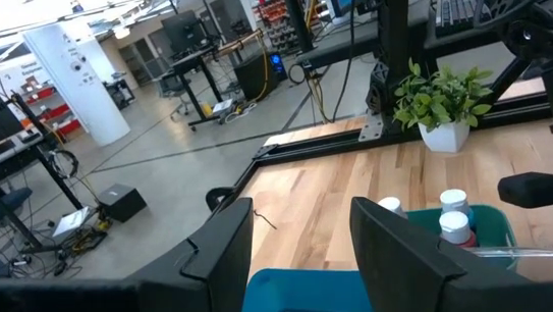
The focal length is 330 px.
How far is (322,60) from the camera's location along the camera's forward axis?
122.9 cm

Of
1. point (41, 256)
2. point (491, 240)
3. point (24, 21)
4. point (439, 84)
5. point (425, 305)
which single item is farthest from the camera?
point (24, 21)

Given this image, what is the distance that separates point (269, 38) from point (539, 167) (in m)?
5.516

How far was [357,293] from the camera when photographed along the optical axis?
0.391 meters

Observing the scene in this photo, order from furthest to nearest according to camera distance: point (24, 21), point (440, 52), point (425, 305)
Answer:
point (24, 21) → point (440, 52) → point (425, 305)

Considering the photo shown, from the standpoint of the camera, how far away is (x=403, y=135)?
2.319 feet

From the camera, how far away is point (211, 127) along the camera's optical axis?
4.727 m

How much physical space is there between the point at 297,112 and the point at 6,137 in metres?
2.841

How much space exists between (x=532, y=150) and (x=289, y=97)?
411.0 centimetres

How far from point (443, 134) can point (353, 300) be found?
350mm

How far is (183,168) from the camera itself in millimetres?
3744

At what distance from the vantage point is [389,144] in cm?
72.7

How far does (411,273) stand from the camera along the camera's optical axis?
69 millimetres

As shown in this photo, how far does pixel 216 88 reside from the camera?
17.352 ft

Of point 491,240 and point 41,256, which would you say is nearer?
point 491,240

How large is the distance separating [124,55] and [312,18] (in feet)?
17.242

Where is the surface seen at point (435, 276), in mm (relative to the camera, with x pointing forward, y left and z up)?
(61, -29, -22)

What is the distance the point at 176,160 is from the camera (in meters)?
4.074

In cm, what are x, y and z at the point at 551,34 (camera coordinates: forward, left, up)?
(31.7, -26.5, 11.8)

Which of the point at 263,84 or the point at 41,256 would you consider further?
the point at 263,84

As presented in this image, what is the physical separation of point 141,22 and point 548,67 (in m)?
6.169

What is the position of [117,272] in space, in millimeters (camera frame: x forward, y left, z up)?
(2420, 1174, -861)

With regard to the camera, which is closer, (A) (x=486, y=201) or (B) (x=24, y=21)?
(A) (x=486, y=201)
